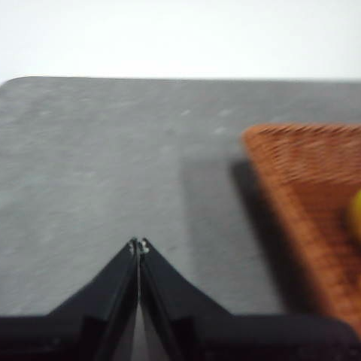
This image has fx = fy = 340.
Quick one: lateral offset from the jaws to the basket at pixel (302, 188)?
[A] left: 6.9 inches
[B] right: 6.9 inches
B
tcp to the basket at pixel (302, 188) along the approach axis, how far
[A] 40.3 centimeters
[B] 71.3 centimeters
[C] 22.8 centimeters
C
